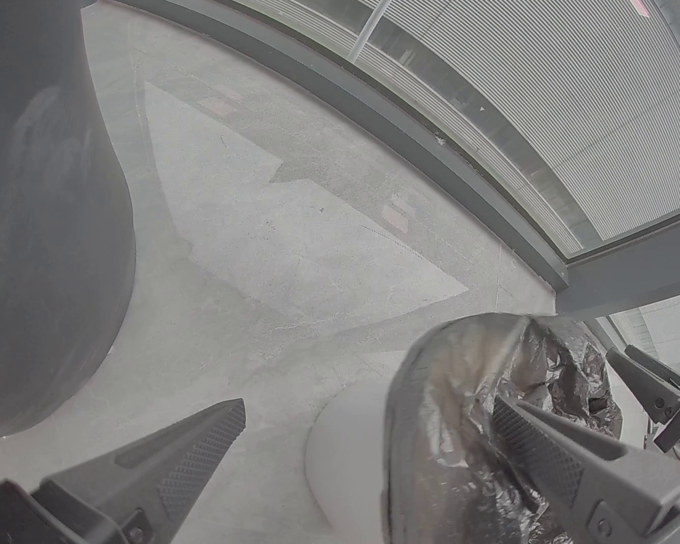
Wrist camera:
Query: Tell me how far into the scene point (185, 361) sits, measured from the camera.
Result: 9.7 inches
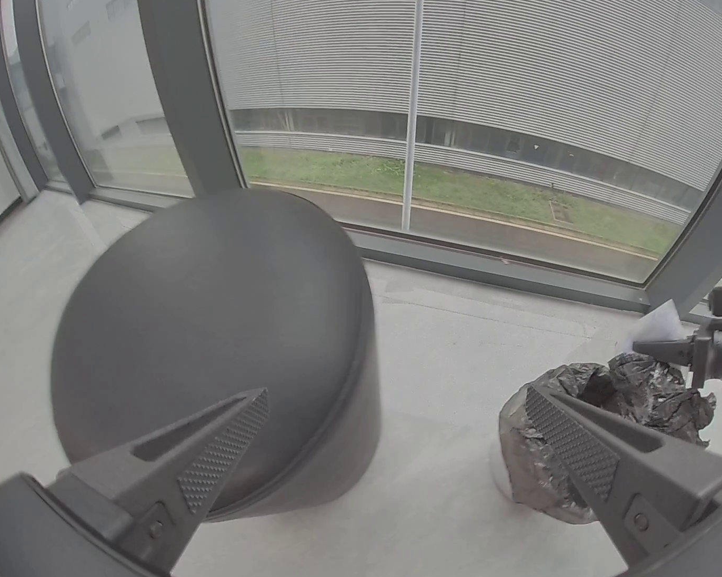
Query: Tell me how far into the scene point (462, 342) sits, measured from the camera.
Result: 25.3 inches
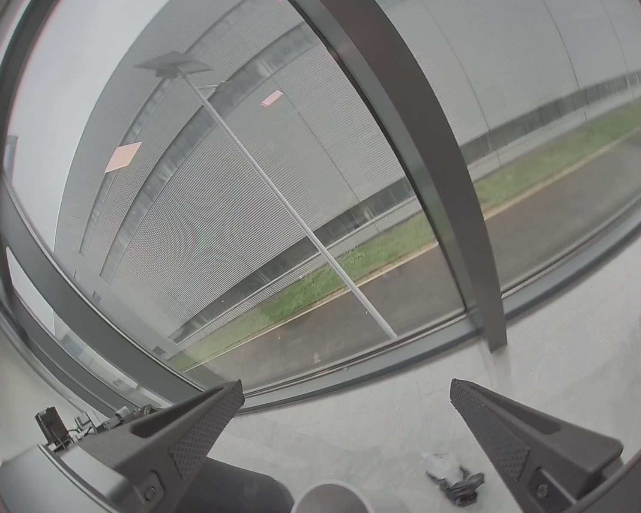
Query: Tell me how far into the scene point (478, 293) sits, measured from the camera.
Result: 16.9 inches
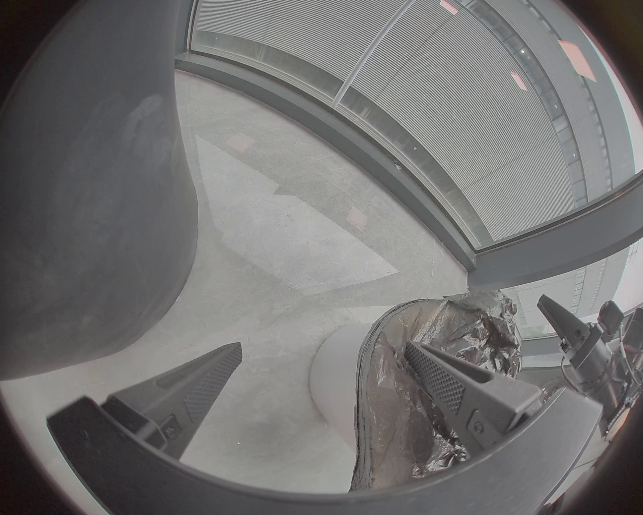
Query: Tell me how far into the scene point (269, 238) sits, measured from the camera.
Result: 11.4 inches
